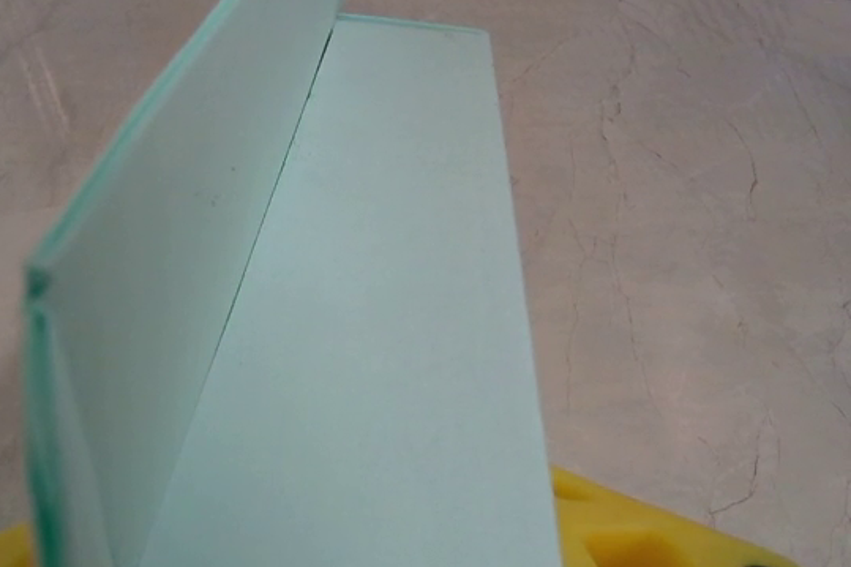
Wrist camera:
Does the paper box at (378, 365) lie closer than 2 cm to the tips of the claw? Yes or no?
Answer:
no
